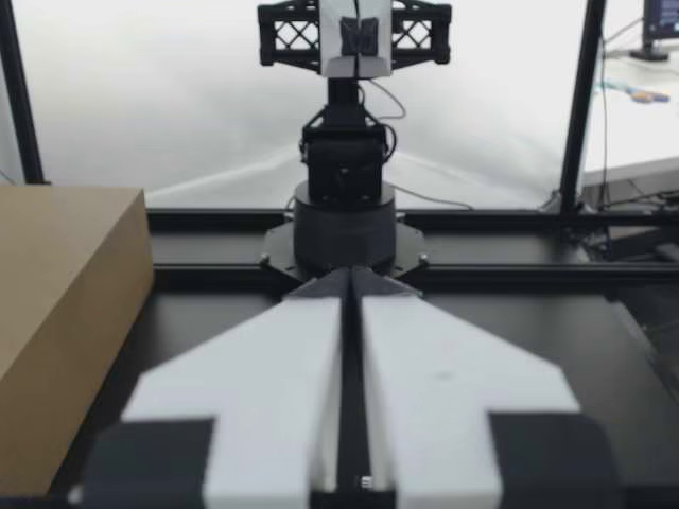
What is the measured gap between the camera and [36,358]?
1.600 feet

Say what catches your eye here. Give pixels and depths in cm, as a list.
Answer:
- box (58, 317): 52.3 cm

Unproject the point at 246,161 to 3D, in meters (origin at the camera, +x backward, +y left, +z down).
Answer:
(-0.998, 0.168, -0.132)

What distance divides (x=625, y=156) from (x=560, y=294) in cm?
49.9

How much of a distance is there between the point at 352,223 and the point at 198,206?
13.19 inches

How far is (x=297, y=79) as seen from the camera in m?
0.965

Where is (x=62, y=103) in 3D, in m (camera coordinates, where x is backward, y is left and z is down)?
(-0.878, 0.388, -0.192)

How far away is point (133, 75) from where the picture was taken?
892mm

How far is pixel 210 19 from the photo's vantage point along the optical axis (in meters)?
0.891

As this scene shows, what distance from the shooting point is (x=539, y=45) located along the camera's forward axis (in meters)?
0.903

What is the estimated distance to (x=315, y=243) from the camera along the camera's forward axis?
77.3 cm

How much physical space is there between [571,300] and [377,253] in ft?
0.740

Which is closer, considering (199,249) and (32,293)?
(32,293)

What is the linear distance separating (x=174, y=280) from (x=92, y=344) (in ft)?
0.668

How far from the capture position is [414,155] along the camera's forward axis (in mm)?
1036

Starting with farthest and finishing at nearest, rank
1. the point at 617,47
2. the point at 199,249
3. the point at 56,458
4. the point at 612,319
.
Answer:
the point at 617,47 → the point at 199,249 → the point at 612,319 → the point at 56,458

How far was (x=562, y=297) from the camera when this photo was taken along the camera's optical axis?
0.768 meters
